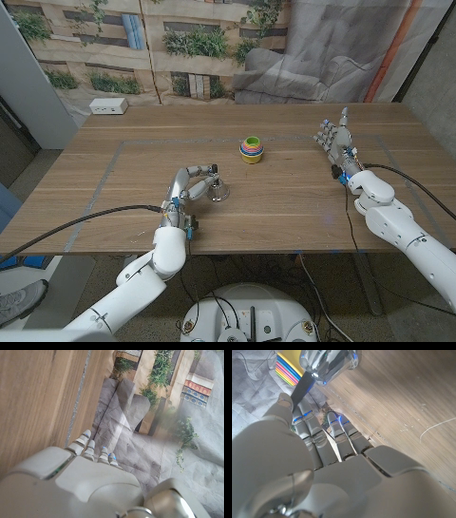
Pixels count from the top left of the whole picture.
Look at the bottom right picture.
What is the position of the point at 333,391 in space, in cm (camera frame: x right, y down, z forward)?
(-3.8, -13.9, 37.6)

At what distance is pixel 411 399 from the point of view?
128 millimetres

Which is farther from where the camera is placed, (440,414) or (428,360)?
(440,414)

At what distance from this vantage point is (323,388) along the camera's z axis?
49.3 cm

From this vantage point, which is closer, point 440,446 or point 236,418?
point 440,446

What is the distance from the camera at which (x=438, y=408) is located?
112 mm

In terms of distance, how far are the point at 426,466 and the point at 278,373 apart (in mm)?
446

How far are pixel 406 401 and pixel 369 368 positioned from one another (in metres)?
0.056

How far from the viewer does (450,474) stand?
0.230 metres

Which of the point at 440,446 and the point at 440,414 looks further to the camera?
the point at 440,446

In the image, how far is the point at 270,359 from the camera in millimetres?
581

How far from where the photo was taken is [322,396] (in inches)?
24.89

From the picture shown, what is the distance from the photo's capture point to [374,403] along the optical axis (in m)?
0.206

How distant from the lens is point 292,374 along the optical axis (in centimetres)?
24.9

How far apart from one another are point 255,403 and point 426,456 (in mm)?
848

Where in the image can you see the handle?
[302,384]

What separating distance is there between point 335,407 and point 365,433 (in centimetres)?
24.5

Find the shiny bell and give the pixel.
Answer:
[328,363]

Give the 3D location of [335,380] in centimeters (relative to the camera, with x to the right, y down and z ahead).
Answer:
(-2.2, -12.0, 26.1)
